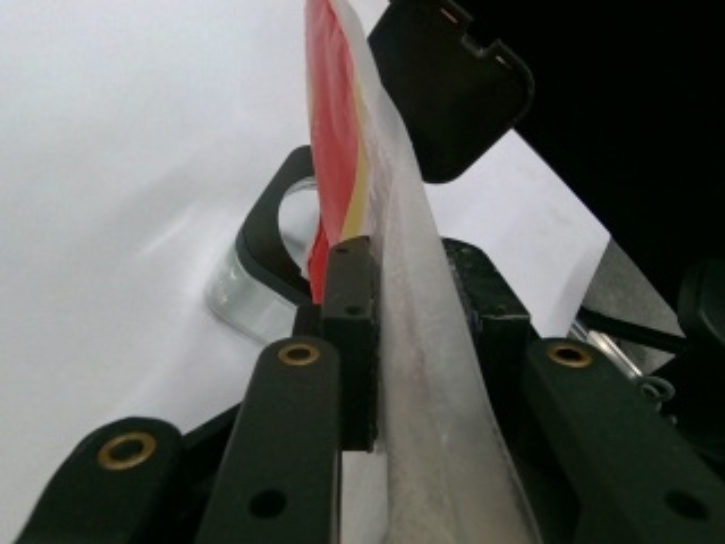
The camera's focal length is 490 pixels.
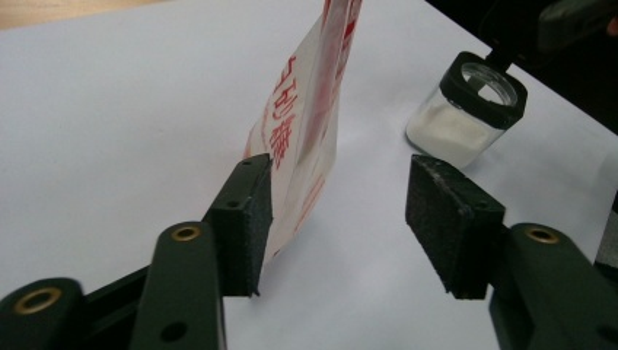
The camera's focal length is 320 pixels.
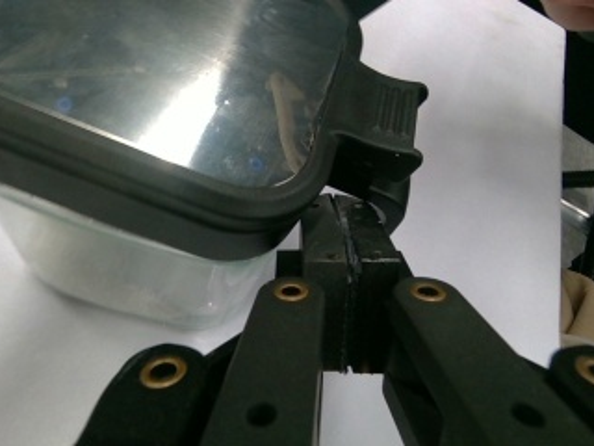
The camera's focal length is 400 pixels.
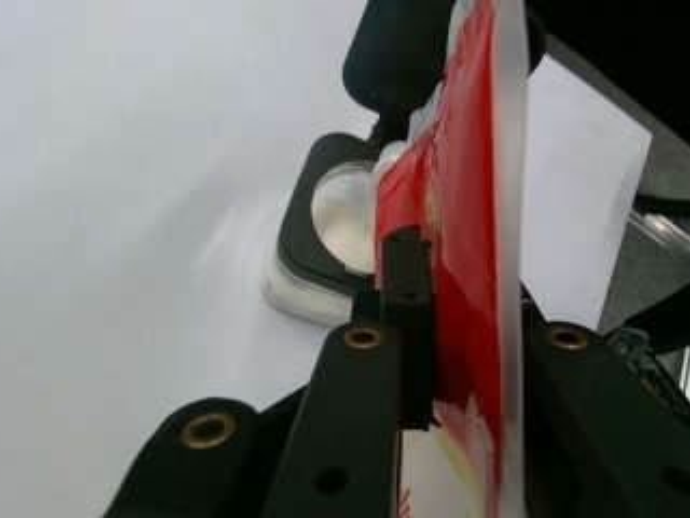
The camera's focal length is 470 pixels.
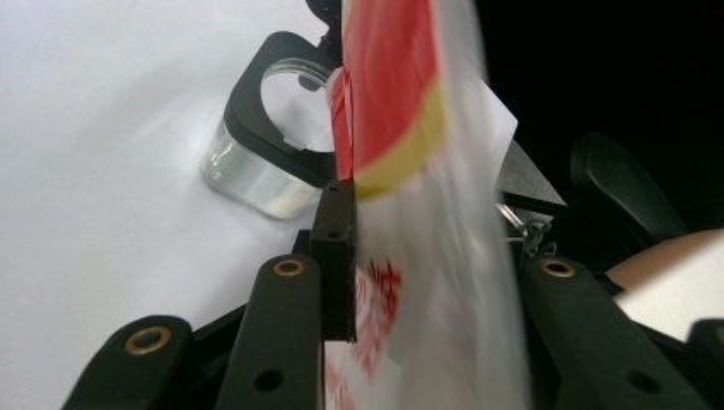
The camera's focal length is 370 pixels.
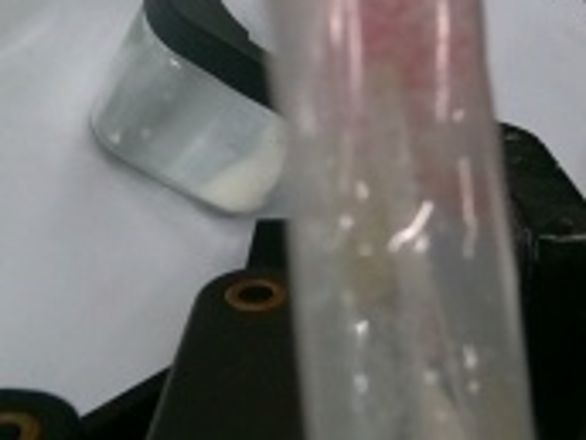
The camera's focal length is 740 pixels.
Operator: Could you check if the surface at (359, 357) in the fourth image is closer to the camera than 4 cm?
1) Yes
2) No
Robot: 2
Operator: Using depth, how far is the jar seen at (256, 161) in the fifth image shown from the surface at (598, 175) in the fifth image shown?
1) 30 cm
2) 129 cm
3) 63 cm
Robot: 1
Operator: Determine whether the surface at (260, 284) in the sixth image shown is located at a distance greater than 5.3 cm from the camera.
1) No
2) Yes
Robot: 2
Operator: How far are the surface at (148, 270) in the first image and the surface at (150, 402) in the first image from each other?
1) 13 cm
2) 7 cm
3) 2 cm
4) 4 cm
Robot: 2
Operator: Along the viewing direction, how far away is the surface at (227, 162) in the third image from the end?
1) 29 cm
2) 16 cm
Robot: 1
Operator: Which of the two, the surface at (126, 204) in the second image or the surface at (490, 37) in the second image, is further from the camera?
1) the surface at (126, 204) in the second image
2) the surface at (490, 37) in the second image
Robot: 2
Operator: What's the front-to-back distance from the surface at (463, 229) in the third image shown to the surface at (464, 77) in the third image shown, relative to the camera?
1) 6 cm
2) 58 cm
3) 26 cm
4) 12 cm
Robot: 1
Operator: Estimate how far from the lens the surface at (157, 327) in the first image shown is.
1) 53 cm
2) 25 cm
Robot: 2
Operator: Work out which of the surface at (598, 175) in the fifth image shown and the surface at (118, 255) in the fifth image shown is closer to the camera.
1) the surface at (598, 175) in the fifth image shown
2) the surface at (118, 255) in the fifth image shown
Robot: 2
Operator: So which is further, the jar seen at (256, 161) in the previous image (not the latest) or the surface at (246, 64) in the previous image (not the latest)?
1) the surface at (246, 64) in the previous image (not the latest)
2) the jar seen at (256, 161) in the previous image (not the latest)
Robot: 1
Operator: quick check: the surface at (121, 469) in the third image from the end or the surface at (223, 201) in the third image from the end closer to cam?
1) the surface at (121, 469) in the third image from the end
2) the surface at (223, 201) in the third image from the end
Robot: 1
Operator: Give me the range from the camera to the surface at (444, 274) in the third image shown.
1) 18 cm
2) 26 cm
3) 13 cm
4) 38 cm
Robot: 1
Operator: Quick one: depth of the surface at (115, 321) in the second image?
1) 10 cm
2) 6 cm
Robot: 2
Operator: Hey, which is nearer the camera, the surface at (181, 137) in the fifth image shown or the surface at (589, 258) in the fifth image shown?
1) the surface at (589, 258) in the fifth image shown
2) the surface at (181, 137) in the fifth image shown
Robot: 2
